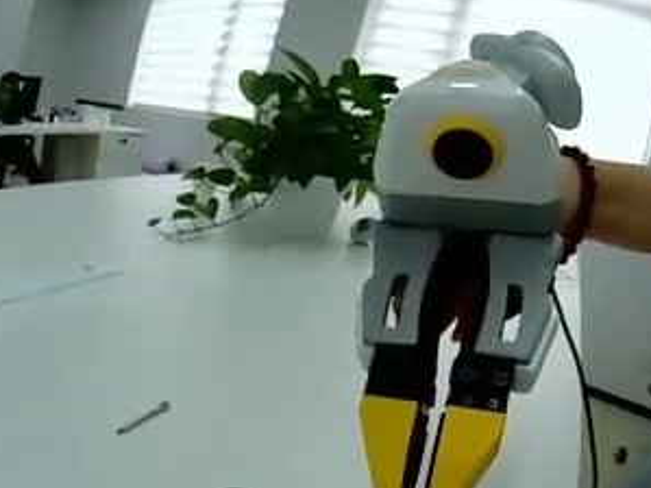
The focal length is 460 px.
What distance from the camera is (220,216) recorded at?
90.5 cm

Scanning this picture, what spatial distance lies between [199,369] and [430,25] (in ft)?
8.424

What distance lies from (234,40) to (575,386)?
11.272 feet

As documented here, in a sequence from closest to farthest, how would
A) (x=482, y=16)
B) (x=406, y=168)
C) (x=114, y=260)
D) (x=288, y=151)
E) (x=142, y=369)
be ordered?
(x=406, y=168)
(x=142, y=369)
(x=114, y=260)
(x=288, y=151)
(x=482, y=16)

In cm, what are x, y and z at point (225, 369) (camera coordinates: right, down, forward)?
(-9.2, 10.9, 39.7)

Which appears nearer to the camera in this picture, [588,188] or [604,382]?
[588,188]

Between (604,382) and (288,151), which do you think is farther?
(604,382)

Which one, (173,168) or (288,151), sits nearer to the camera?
(288,151)

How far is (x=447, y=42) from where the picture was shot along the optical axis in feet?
7.824

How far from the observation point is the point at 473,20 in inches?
90.19

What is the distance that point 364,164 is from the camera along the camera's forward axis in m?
0.843

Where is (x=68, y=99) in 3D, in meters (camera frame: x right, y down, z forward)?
(-2.971, -1.713, 4.503)

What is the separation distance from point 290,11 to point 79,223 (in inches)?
104.40

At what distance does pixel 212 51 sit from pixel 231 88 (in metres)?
0.441

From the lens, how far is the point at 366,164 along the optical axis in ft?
2.773

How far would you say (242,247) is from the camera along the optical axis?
0.767m

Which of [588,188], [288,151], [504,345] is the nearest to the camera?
[504,345]

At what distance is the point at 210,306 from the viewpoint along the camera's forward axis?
521 mm

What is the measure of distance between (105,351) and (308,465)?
216 millimetres

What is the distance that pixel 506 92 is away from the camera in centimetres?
14.7

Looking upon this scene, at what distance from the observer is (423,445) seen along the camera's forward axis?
14.4 centimetres

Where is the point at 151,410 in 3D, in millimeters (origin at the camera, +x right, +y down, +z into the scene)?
(-136, 120, 317)

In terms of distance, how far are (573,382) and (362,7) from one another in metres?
2.682
